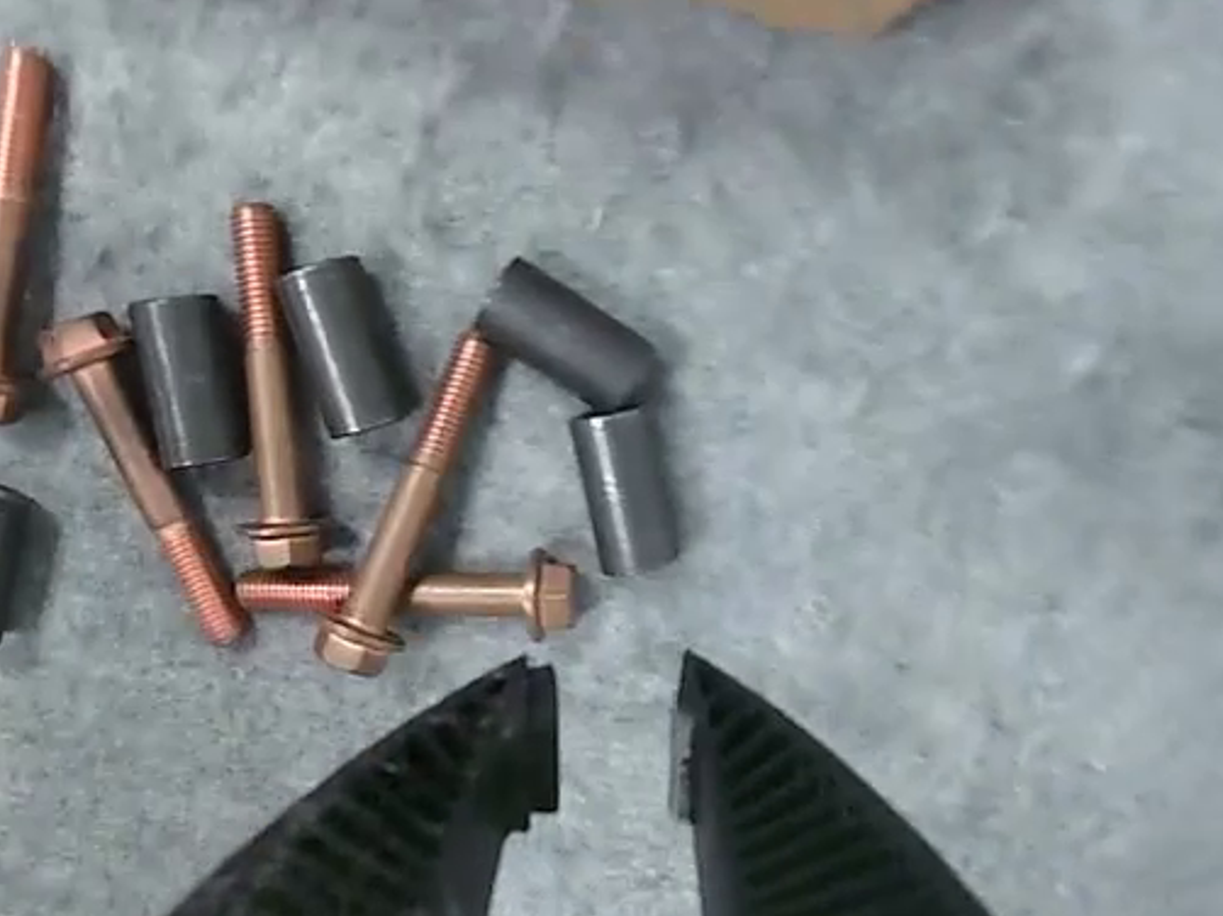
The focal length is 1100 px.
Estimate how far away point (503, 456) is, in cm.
24.1
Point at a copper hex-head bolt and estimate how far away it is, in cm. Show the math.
Position in the image: (354, 639)
Edge pixels: (344, 669), (492, 362)
Apparent size = √((492 − 344)² + (669 − 362)²) = 341 px
Physical size ≈ 7.1 cm
Distance = focal length × physical size / apparent size = 1100 × 7.1 / 341 = 22.9 cm
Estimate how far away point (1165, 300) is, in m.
0.232
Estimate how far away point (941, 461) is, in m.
0.238
